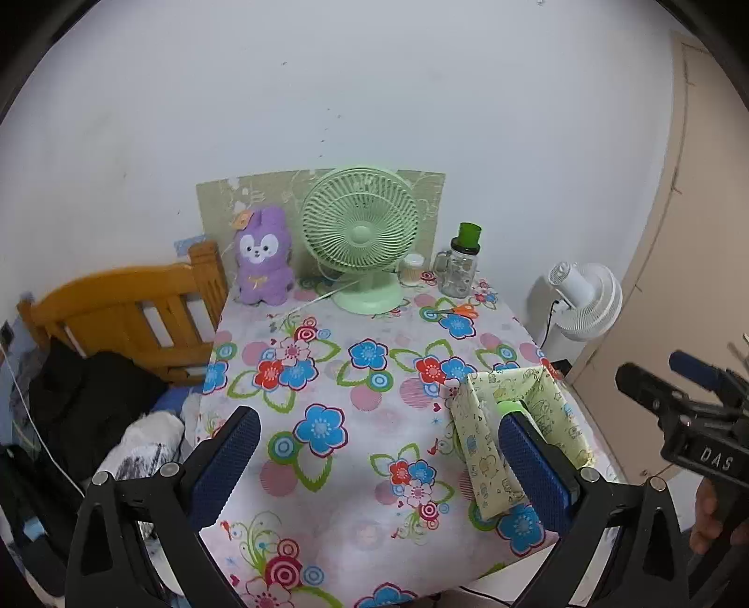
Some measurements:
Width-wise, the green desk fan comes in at 204 mm.
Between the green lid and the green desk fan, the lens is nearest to the green desk fan.
